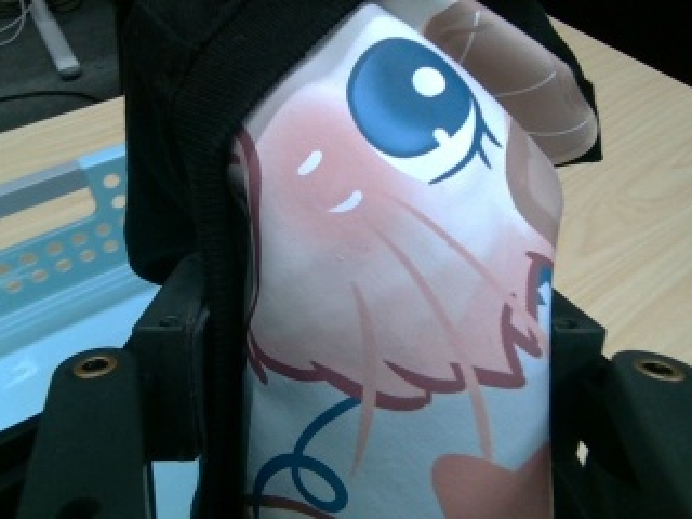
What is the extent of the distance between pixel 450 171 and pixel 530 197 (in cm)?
1.3

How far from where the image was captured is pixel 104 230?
283 millimetres

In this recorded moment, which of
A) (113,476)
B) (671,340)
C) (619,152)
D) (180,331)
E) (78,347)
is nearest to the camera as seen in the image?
(113,476)

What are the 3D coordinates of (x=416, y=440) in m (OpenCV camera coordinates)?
(0.009, 0.022, 0.058)

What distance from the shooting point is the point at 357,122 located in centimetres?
6.2

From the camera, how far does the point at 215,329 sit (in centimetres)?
7.1

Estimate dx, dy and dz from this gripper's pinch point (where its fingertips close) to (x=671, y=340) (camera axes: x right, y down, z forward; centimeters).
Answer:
(21.2, 4.5, 20.9)

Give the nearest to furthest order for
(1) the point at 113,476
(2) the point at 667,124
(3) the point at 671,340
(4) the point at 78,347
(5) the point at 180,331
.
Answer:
(1) the point at 113,476
(5) the point at 180,331
(4) the point at 78,347
(3) the point at 671,340
(2) the point at 667,124

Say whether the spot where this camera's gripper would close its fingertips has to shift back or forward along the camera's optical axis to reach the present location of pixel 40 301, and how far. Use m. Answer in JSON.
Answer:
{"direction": "forward", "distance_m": 0.170}

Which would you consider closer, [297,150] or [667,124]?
[297,150]

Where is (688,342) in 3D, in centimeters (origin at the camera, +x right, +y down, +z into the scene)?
(22.3, 5.4, 32.4)

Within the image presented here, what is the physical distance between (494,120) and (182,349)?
0.06 meters

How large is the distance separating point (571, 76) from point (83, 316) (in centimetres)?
29.4

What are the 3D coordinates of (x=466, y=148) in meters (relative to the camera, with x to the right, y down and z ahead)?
(0.016, -0.015, 0.064)

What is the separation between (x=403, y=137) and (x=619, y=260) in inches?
14.11

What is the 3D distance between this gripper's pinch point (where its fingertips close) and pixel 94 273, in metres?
0.25

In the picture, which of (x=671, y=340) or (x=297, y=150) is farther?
(x=671, y=340)

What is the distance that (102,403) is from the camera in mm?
59

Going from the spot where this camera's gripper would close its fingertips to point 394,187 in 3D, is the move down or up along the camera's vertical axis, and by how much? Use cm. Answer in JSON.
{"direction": "up", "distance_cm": 1.7}

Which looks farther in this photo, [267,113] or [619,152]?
[619,152]

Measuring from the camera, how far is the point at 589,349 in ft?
0.25

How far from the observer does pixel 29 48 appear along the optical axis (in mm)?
1740

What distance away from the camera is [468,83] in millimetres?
68

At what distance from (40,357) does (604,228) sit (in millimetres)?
410

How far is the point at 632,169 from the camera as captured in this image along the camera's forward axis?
0.43 metres

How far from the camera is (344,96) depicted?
62 mm
